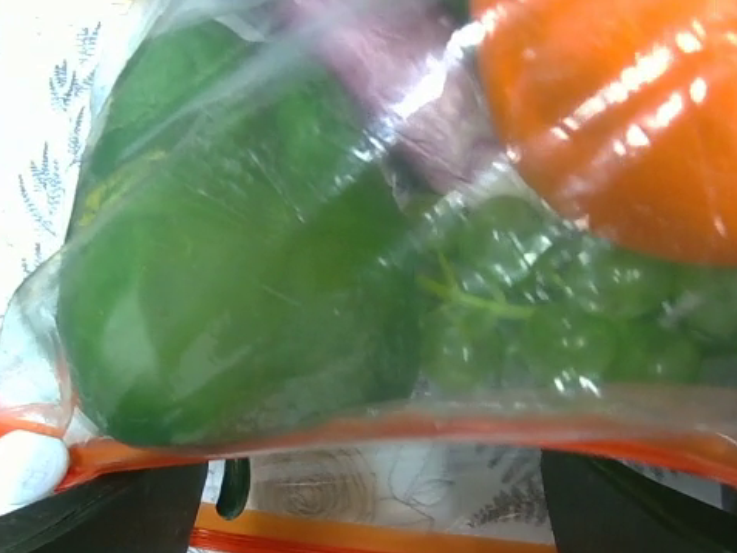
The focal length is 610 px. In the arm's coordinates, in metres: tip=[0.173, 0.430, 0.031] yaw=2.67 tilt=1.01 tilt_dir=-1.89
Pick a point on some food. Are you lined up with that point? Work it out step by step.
Food: pixel (692, 122)
Where the gripper would land, going straight down: (370, 446)
Error right in the image ≈ 0.062 m
Error up in the image ≈ 0.046 m
Image right, in the arm's axes = (cos(yaw), sin(yaw)) = (cos(2.67), sin(2.67)) = (-0.891, 0.454)
Image up, in the arm's axes = (-sin(yaw), cos(yaw)) = (-0.454, -0.891)
Move = error right × image right + error up × image up = 0.062 × (-0.891, 0.454) + 0.046 × (-0.454, -0.891) = (-0.076, -0.013) m
New position = tip + move = (0.173, 0.430) + (-0.076, -0.013) = (0.097, 0.417) m
Length of the move = √((-0.076)² + (-0.013)²) = 0.077 m
Lined up (within 0.02 m)? 0.077 ≥ 0.02, so no
